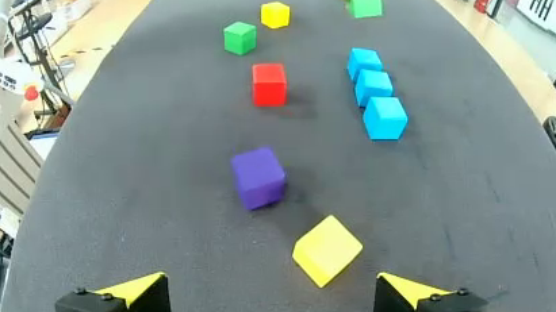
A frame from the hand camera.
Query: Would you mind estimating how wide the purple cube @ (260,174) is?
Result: 3.3 cm.
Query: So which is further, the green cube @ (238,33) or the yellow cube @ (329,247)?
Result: The green cube.
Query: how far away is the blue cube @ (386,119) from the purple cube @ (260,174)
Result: 12.5 cm.
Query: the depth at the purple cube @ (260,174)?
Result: 19.2 cm.
